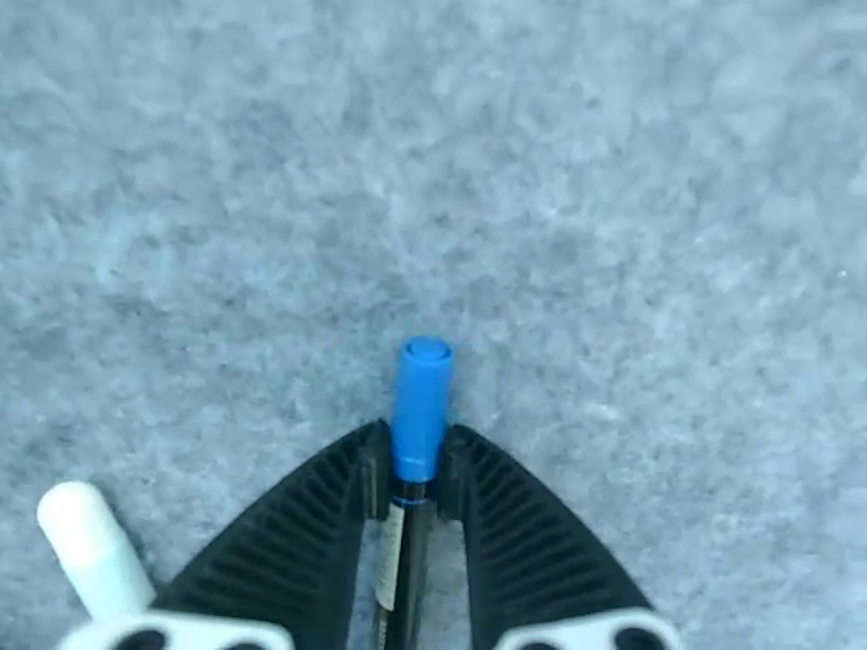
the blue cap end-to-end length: 2.7 cm.
